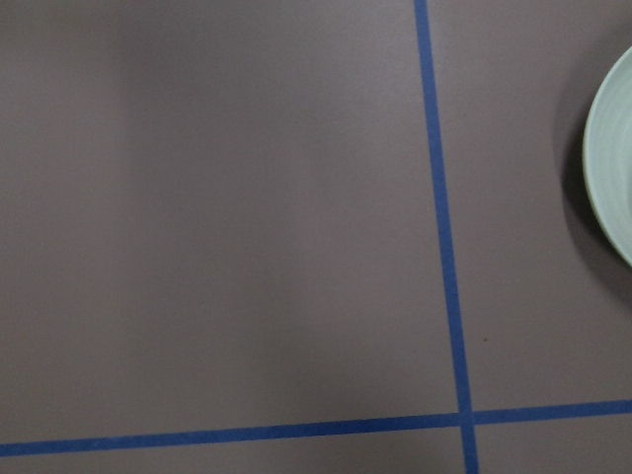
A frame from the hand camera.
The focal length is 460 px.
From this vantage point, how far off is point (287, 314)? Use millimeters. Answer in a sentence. The distance from the camera to point (287, 314) is 358 mm.
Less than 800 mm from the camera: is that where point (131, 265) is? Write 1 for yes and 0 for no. 1
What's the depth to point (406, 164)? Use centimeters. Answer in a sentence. From the viewpoint of this photo, point (406, 164) is 36.2 cm away.
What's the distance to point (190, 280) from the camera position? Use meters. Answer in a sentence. From the lens, point (190, 280) is about 0.363 m away.
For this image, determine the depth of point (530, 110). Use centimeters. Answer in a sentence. In this image, the depth of point (530, 110) is roughly 36.0 cm.
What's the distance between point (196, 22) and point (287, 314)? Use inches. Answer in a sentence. Point (196, 22) and point (287, 314) sit about 10.0 in from each other.
